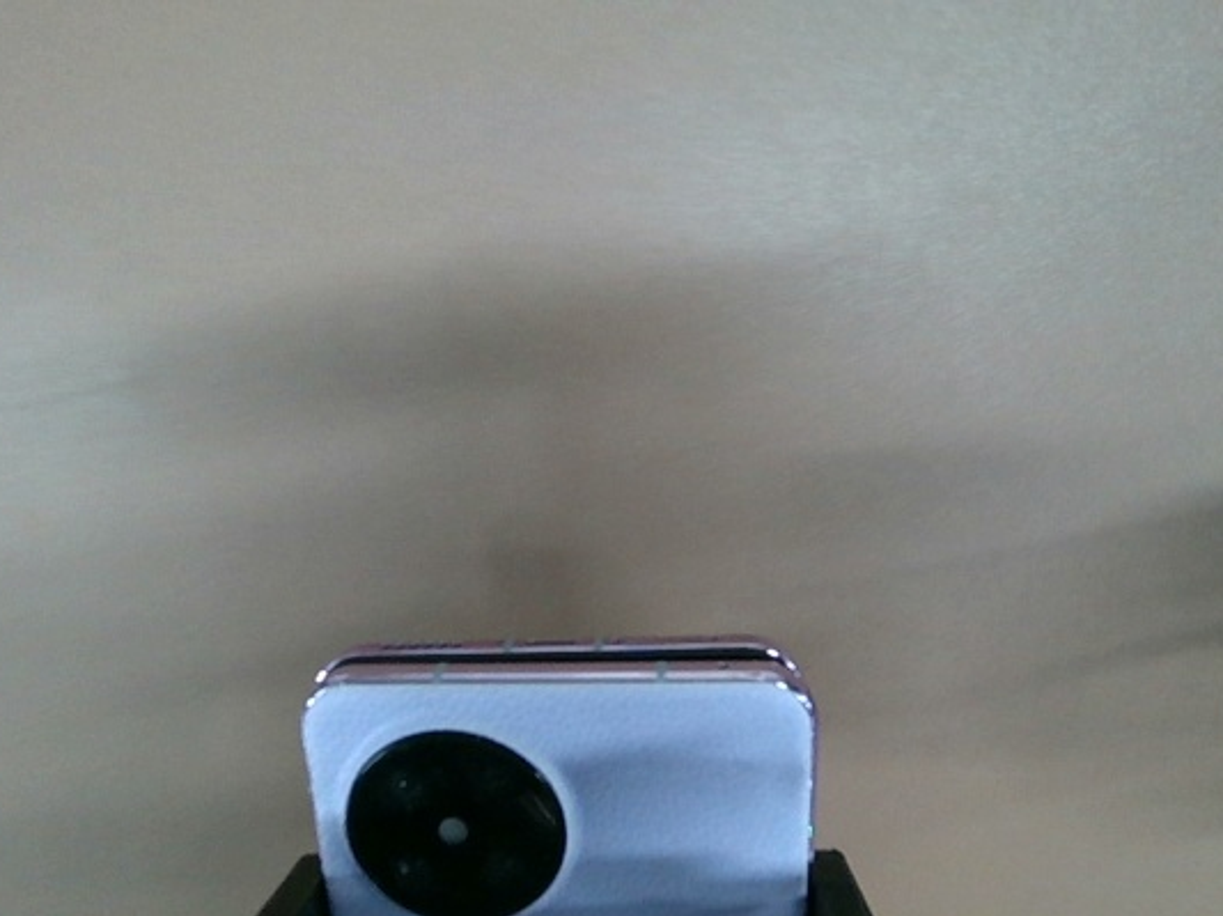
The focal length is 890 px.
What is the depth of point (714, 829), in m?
0.13
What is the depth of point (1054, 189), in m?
0.20
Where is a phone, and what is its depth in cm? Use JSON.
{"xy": [567, 843], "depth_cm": 13.0}
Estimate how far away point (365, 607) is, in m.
0.24
